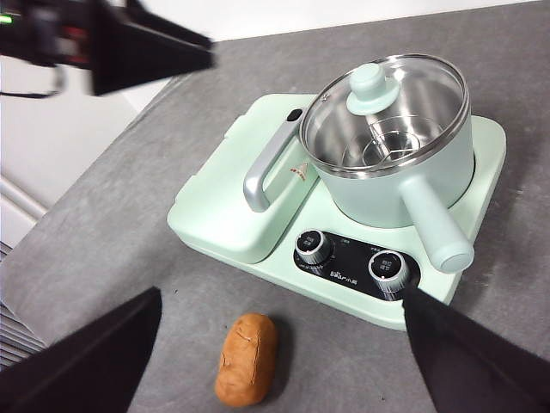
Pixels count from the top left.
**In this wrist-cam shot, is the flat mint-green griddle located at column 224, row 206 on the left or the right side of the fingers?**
Left for the flat mint-green griddle located at column 224, row 206.

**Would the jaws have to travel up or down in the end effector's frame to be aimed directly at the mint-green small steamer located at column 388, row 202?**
It's down in the gripper's frame.

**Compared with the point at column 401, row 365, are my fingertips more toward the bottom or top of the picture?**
The fingertips are closer to the top edge than the point at column 401, row 365.

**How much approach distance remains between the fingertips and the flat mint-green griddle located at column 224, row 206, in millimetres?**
Estimated 328 millimetres.

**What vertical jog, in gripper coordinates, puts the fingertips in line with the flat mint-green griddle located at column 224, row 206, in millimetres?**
It's 98 millimetres down.

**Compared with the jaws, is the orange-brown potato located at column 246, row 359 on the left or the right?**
left

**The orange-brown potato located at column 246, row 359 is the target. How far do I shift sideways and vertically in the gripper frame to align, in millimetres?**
Move 35 millimetres left and 204 millimetres down.

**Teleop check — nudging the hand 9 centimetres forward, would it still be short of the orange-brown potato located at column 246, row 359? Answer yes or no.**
yes

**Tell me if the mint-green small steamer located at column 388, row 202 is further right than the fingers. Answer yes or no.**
yes

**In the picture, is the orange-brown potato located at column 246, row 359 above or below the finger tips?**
In the picture, the orange-brown potato located at column 246, row 359 is below the finger tips.

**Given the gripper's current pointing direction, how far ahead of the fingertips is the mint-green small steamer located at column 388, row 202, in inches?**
Roughly 9.0 inches ahead of the tips.

